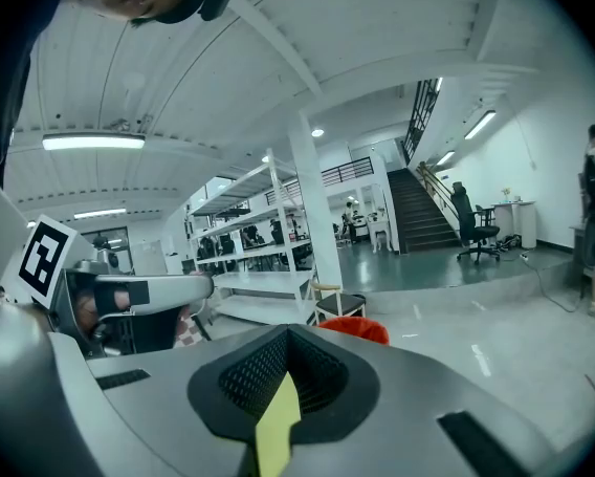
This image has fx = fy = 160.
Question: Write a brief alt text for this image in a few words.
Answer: Fisheye gripper view of a white workshop

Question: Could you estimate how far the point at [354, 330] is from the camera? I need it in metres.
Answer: 0.35 meters

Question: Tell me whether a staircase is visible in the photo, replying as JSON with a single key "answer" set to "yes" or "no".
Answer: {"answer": "yes"}

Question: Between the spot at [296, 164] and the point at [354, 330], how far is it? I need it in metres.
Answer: 1.77 meters

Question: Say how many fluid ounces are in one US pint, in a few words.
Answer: 16 US fluid ounces

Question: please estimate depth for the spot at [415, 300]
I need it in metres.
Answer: 1.41 meters

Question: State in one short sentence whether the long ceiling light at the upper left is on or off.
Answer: The long ceiling light is on.

